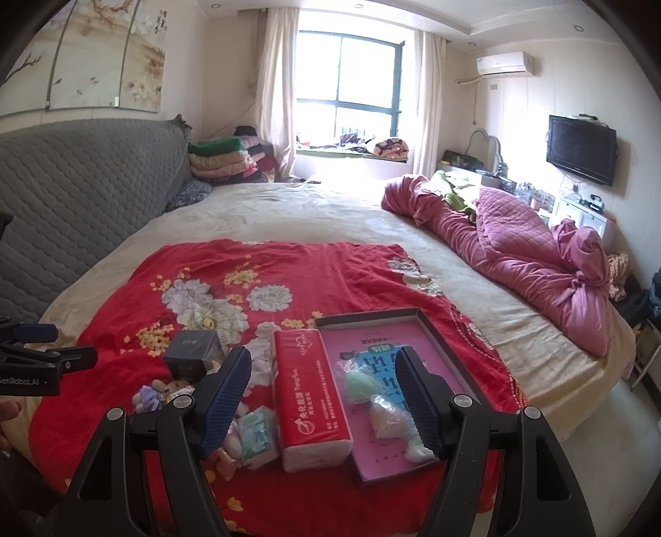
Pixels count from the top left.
Say which is nearer to the lens: the crumpled pink quilt at (517, 248) or the red tissue pack at (310, 393).
the red tissue pack
How far is point (540, 241) from me, looking through this camera?
69.1 cm
distance from the dark-rimmed tray at (430, 326) to the red tissue pack at (310, 393)?
30.6 cm
